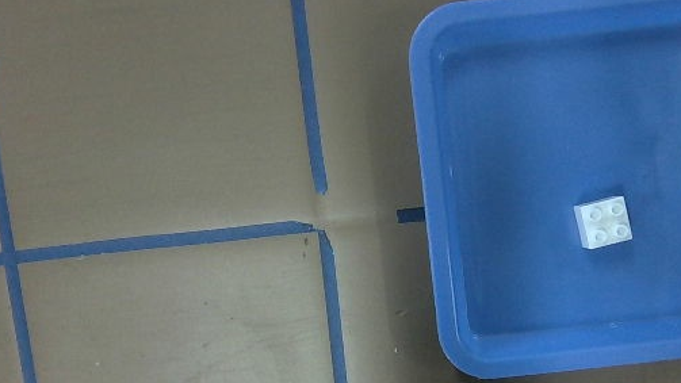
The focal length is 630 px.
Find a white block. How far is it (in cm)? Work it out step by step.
Position in the image: (601, 219)
Endpoints: (579, 228), (626, 217)
Size in pixels = √((626 − 579)² + (228 − 217)²) = 48 px
Real size ≈ 3.5 cm
Depth = focal length × real size / size in pixels = 630 × 3.5 / 48 = 45.9 cm
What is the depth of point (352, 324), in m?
0.485
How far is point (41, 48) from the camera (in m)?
0.463
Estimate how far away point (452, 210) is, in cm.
47.0
